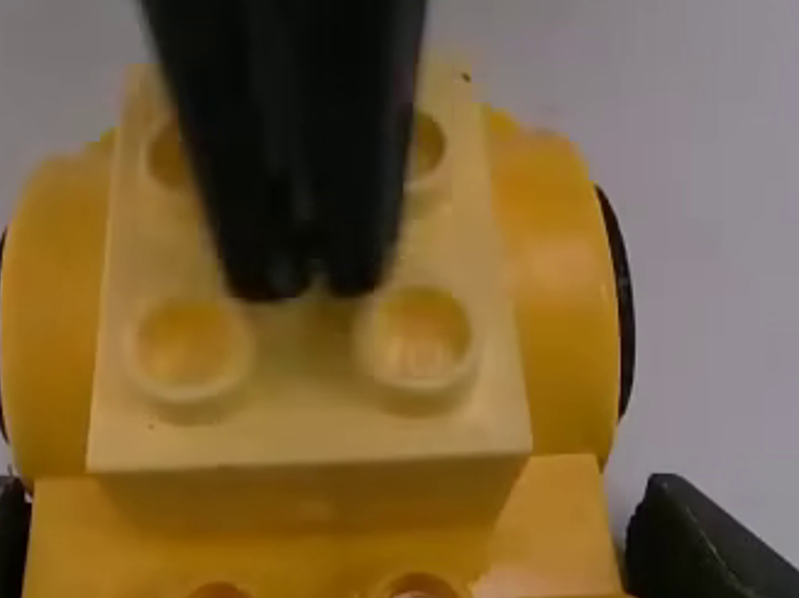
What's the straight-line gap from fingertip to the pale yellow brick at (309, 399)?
29 mm
